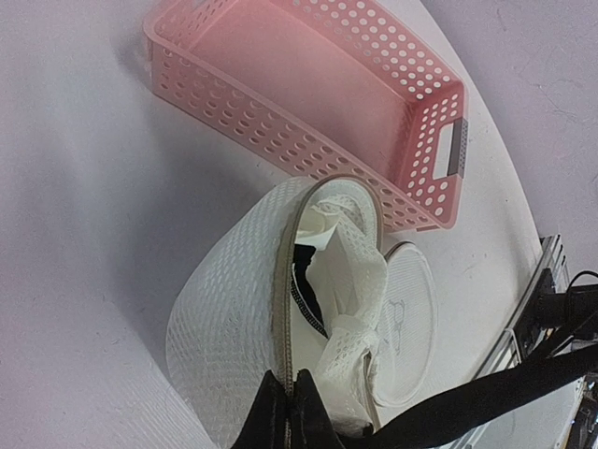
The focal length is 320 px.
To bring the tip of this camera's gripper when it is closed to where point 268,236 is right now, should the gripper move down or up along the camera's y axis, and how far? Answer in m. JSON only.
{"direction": "up", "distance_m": 0.047}

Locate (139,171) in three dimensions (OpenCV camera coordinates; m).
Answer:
(-0.121, -0.038, 0.234)

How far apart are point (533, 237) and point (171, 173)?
24.77 inches

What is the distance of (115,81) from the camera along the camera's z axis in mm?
235

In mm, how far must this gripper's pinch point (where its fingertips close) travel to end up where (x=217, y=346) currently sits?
35

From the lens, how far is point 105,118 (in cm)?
22.7

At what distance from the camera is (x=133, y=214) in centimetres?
22.6

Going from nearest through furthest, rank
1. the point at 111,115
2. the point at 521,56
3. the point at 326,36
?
the point at 111,115 → the point at 326,36 → the point at 521,56

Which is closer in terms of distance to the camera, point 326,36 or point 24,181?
point 24,181

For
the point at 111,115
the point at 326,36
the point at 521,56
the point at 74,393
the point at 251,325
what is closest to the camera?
the point at 251,325

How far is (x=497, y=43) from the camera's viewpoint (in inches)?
17.70

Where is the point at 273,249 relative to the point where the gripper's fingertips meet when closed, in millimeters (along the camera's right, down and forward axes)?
(-5, -43, 12)

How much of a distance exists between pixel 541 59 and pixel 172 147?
0.612 metres

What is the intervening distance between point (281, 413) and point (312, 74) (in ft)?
1.082

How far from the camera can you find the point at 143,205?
0.230m

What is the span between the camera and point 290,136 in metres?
0.228

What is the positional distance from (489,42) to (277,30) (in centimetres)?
43.4

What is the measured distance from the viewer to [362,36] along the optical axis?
0.324 m

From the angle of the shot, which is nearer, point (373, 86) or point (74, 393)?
point (74, 393)

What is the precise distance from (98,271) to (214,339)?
0.145m

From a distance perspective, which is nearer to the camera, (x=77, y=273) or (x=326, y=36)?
(x=77, y=273)

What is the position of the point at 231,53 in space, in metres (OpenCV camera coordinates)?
(-0.060, -0.165, 0.286)

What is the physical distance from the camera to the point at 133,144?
234 millimetres

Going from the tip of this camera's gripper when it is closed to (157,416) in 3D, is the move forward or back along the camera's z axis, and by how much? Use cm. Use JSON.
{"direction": "forward", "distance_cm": 10.8}

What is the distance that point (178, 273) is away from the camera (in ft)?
0.765

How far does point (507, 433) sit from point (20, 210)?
0.716 metres

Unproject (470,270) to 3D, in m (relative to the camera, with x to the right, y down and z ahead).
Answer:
(0.243, 0.069, 0.384)
